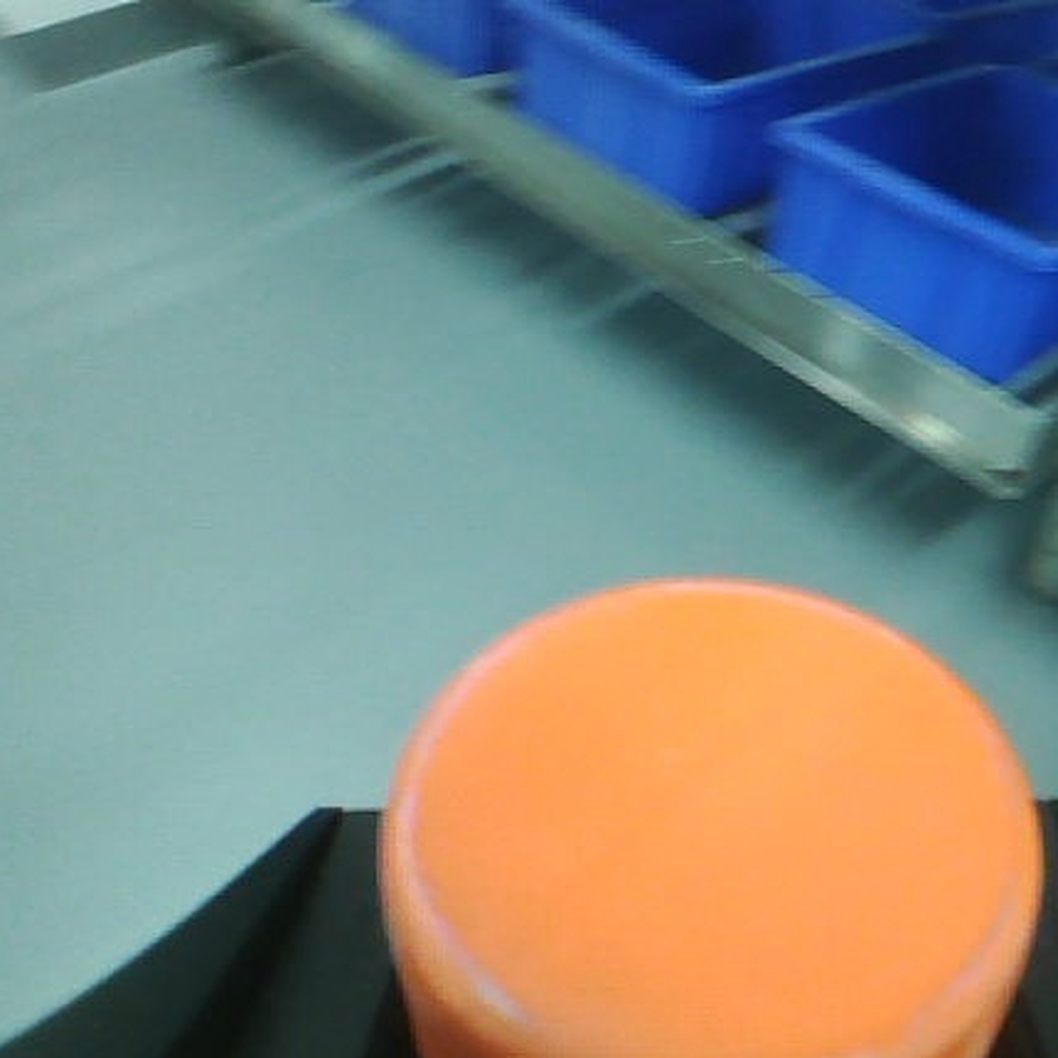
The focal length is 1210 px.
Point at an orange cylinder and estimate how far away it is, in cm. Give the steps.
Position in the image: (709, 815)
Edges: (382, 879), (1042, 879)
Apparent size = 1042 - 382 = 660 px
Actual size ≈ 4.8 cm
Distance from the camera = focal length * actual size / apparent size = 1210 * 4.8 / 660 = 8.8 cm
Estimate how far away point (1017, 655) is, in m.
1.41
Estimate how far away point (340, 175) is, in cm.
215.4
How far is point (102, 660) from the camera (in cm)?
141.2
